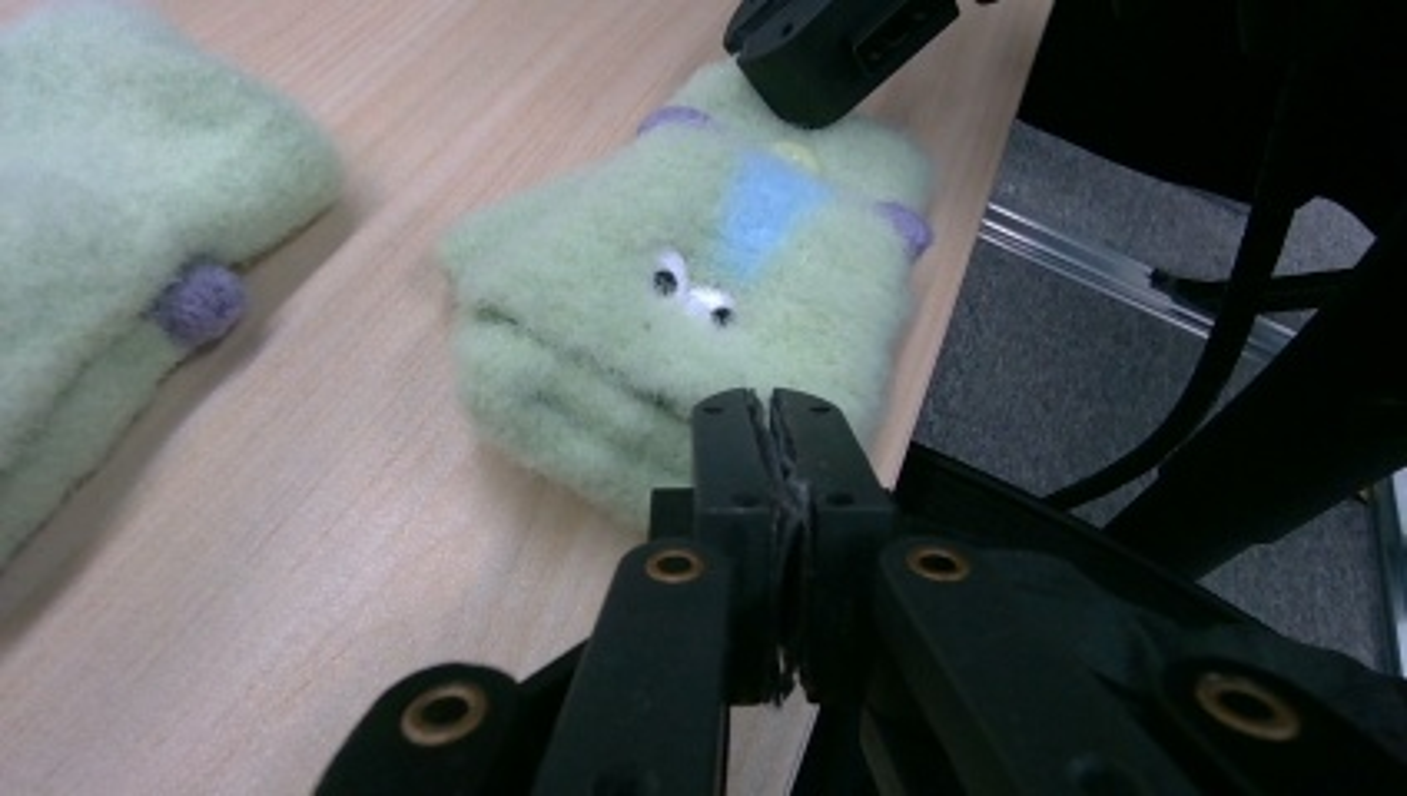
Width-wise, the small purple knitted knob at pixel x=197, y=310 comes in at 0.014 meters.
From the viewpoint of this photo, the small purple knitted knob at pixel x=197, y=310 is 0.114 meters away.
